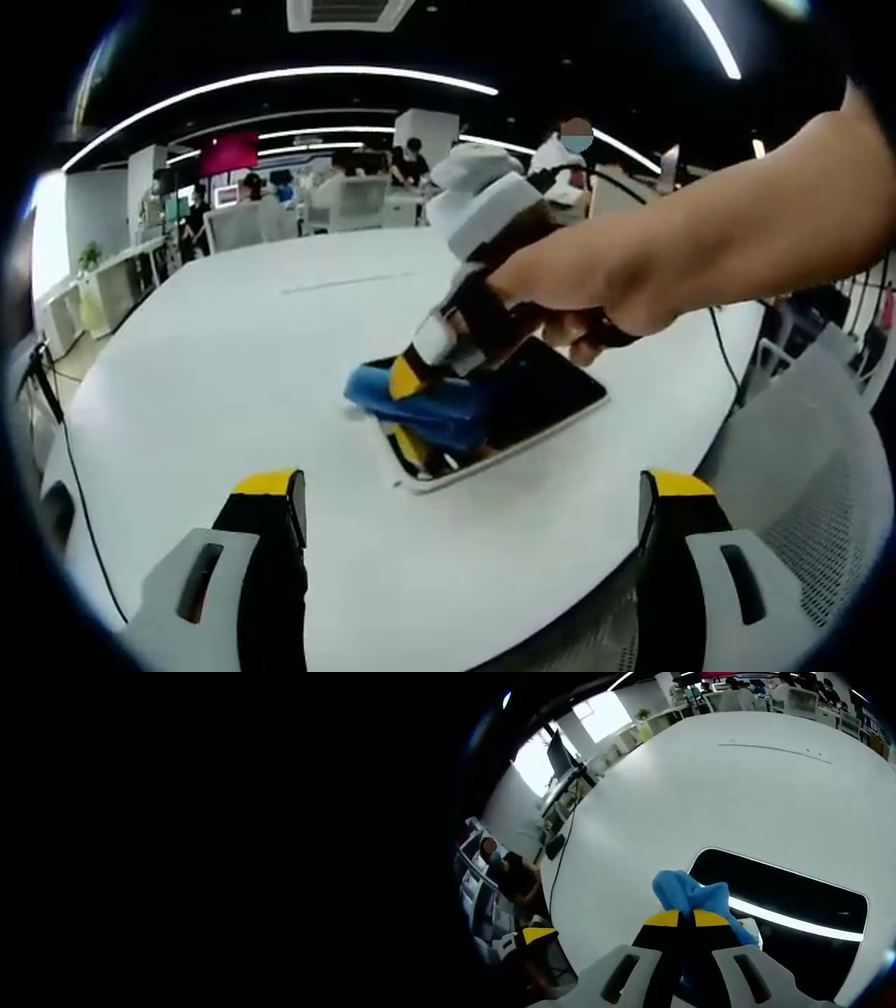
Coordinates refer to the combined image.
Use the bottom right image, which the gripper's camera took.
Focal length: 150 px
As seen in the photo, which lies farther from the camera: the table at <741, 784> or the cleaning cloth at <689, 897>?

The table lies farther out.

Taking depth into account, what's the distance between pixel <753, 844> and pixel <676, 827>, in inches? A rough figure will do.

About 4 inches, straight-line.

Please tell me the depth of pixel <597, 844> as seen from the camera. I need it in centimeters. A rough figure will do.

Approximately 26 centimeters.

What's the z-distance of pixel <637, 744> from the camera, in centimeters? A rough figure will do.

I'd estimate 380 centimeters.

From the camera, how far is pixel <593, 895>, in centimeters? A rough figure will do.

Pixel <593, 895> sits about 20 centimeters away.

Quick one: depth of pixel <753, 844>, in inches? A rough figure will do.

Roughly 6 inches from the viewpoint.

